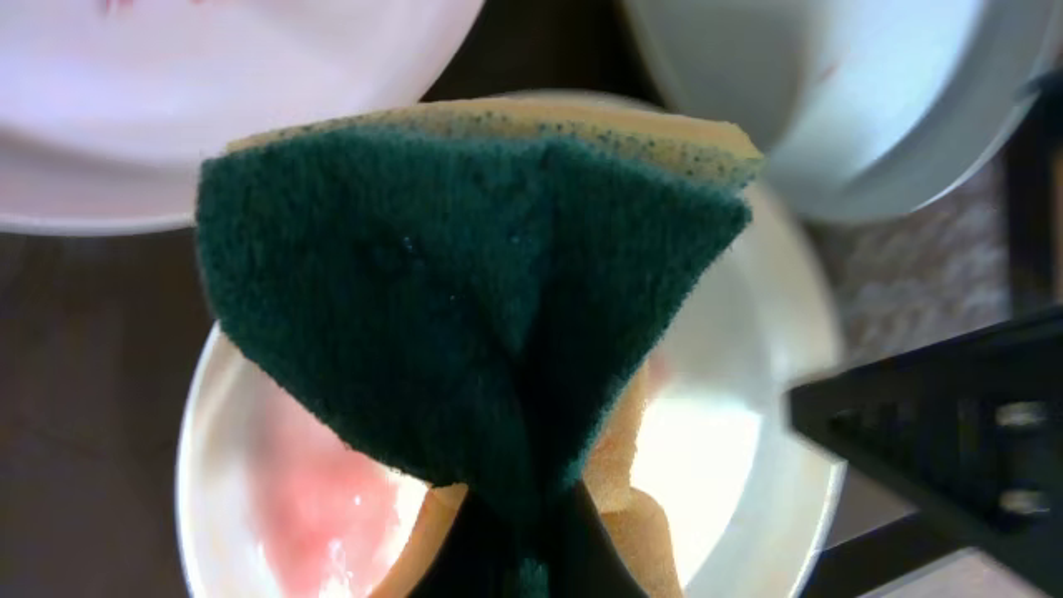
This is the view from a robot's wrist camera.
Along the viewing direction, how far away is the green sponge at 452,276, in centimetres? 7.7 cm
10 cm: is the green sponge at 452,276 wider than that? no
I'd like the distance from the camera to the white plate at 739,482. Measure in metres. 0.185 m
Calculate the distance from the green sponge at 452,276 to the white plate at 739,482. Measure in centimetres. 15.2 cm
